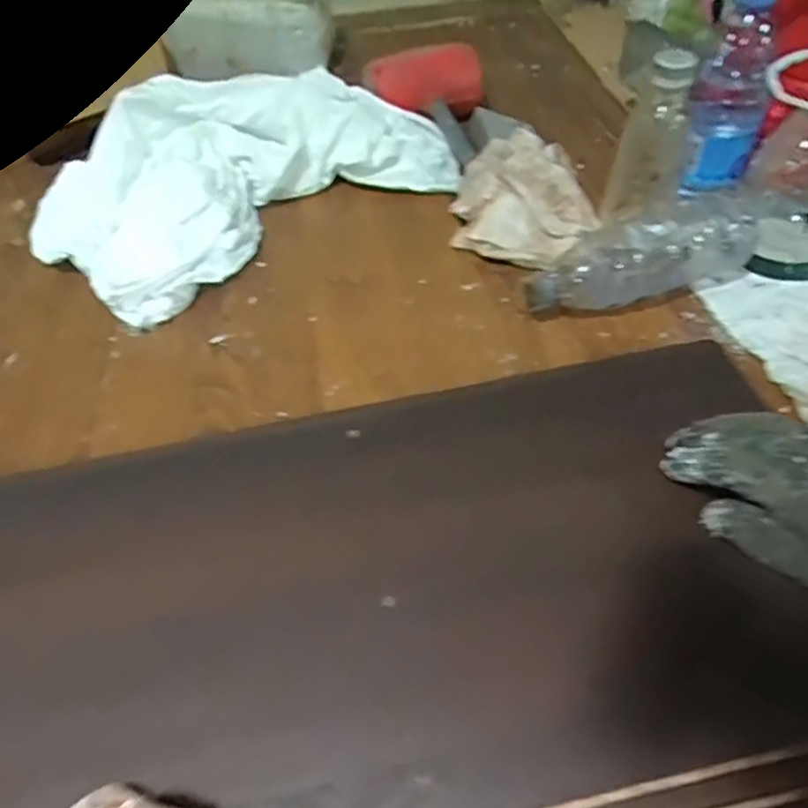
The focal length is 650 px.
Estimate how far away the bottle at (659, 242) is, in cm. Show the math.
Endpoints: (524, 290), (764, 216)
Actual span ≈ 21.0 cm
Span in pixels = √((764 − 524)² + (290 − 216)²) = 251 px
Depth = focal length × actual span / span in pixels = 650 × 21.0 / 251 = 54.4 cm
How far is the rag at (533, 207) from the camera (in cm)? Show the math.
Endpoints: (449, 208), (594, 208)
Actual span ≈ 13.8 cm
Span in pixels = 594 − 449 = 145 px
Depth = focal length × actual span / span in pixels = 650 × 13.8 / 145 = 61.9 cm
